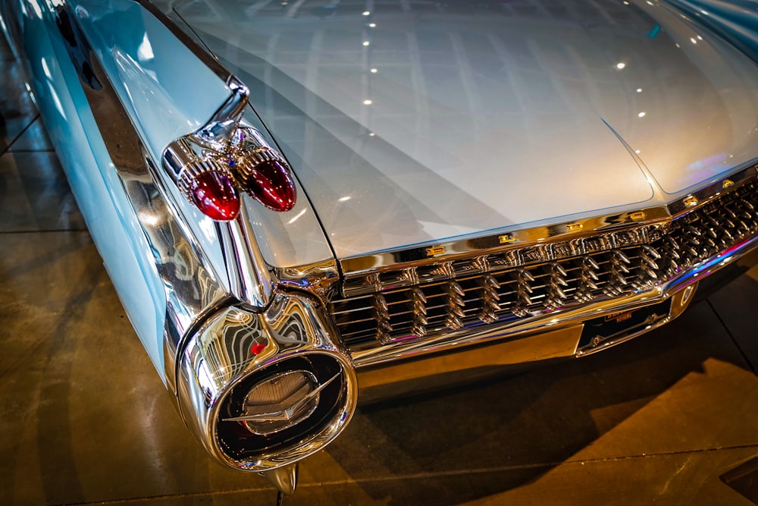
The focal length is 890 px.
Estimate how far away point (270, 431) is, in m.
1.478
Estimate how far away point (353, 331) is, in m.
1.613
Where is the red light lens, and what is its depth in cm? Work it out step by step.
Pixel: (272, 186)
Opposite edges: (257, 165), (289, 209)
Span in the image = √((289 - 257)² + (209 - 165)²) = 54 px
Real span ≈ 8.0 cm
Distance = focal length × real span / span in the image = 890 × 8.0 / 54 = 131.9 cm
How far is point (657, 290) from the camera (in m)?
1.783
